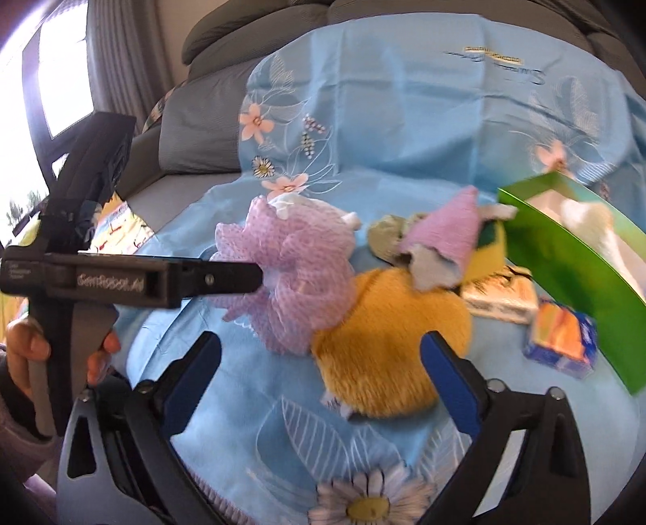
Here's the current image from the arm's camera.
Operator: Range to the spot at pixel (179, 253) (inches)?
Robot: Around 13.0 in
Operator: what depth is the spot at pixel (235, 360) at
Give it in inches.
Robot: Around 7.3 in
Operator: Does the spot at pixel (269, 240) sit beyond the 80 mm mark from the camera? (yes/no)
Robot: Yes
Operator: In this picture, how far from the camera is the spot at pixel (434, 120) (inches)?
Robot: Around 12.3 in
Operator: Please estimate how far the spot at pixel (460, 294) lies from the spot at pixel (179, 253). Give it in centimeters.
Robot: Around 36.6 cm
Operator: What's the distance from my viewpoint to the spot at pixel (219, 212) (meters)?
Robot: Around 0.411 m
